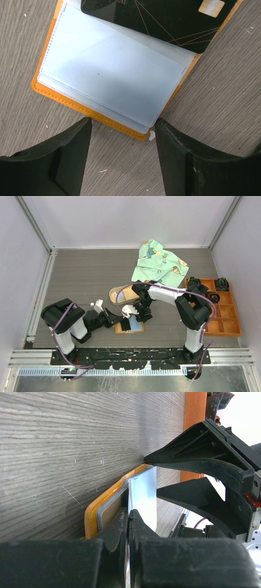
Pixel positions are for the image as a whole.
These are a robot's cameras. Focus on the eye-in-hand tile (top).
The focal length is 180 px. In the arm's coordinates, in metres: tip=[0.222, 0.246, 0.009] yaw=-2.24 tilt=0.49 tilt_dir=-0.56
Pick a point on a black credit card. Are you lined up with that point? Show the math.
Black credit card: pixel (158, 20)
Where the gripper would land: (121, 121)
Offset right in the image ≈ 0.023 m
Offset up in the image ≈ 0.077 m
Image right, in the arm's axes = (cos(yaw), sin(yaw)) = (cos(-2.24), sin(-2.24)) = (-0.620, -0.784)
Image up, in the arm's axes = (-sin(yaw), cos(yaw)) = (0.784, -0.620)
Move = offset right · image right + offset up · image up = 0.023 · (-0.620, -0.784) + 0.077 · (0.784, -0.620) = (0.046, -0.066) m
Target = tip + move = (0.222, 0.246) + (0.046, -0.066) = (0.268, 0.180) m
Distance to move = √(0.046² + (-0.066)²) = 0.080 m
Lined up (within 0.02 m)? 0.080 ≥ 0.02, so no
